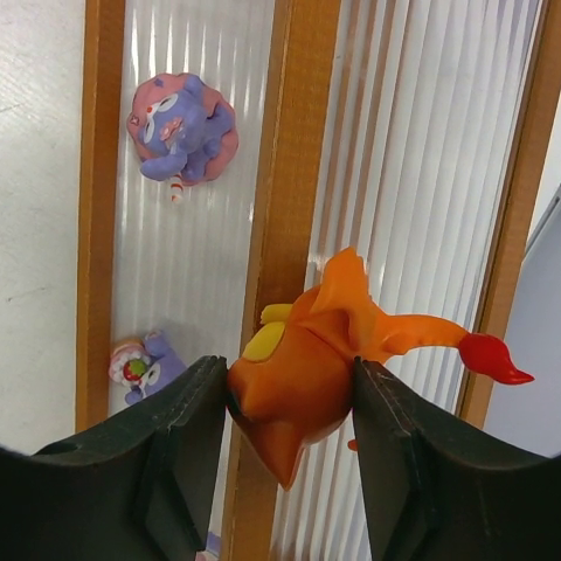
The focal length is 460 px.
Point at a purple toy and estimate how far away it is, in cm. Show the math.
Pixel: (181, 122)
Endpoints: (182, 74), (182, 181)
Size in pixels = 181 − 74 = 107 px
Real size ≈ 5.5 cm
Depth = focal length × real size ÷ size in pixels = 460 × 5.5 ÷ 107 = 23.6 cm
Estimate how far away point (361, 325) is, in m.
0.134
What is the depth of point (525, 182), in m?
0.212
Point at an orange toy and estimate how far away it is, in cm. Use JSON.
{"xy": [290, 379], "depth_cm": 12.7}
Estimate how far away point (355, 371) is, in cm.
12.3
